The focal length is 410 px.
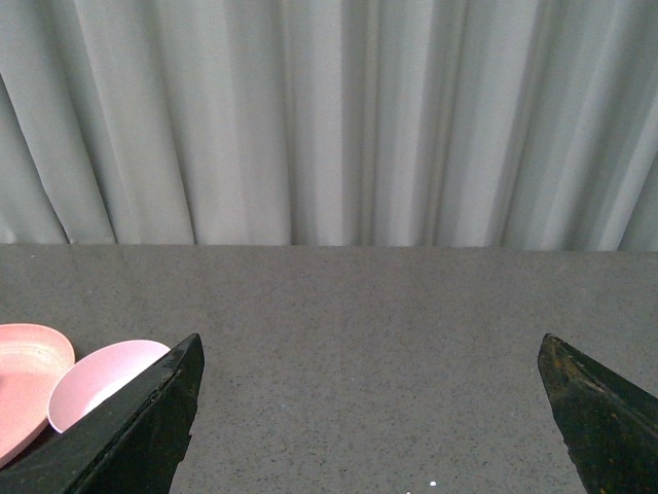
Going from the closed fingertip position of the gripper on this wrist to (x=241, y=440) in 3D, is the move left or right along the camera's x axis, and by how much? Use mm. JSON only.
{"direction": "left", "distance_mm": 94}

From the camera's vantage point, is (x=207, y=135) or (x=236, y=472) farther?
(x=207, y=135)

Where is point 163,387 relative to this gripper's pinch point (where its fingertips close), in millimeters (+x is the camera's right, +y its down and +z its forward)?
(-40, 4, -22)

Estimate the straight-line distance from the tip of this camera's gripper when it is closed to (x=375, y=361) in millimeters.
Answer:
401

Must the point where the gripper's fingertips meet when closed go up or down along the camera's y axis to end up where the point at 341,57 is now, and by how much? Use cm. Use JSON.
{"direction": "up", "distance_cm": 29.7}

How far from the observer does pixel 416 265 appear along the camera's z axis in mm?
673

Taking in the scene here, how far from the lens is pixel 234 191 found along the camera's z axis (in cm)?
67.7

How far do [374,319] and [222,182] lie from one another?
0.34 meters

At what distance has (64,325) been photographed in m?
0.55

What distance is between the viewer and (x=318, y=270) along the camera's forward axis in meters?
0.66

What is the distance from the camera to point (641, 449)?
71 millimetres

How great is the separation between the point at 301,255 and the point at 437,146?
0.946 ft

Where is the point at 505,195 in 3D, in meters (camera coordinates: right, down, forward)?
(0.301, -0.098, 0.700)

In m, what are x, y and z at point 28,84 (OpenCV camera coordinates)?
(-0.426, -0.236, 0.573)

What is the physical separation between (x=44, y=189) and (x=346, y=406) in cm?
60.6

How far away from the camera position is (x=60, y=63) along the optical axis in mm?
590

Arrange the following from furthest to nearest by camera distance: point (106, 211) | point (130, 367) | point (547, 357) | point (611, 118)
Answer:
1. point (106, 211)
2. point (611, 118)
3. point (130, 367)
4. point (547, 357)

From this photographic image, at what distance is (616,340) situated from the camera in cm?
51.7

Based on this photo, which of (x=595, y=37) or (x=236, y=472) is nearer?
(x=236, y=472)

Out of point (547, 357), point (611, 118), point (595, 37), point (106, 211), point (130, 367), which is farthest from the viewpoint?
point (106, 211)

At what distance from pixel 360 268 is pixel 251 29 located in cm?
38.0

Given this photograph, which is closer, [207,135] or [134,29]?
[134,29]

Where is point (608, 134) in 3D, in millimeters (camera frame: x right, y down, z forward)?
(441, -186, 642)

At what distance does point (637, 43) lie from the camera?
1.865 feet

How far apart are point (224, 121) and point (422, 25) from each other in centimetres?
31.3

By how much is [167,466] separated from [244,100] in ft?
1.91

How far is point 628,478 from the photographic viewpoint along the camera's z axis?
73 millimetres
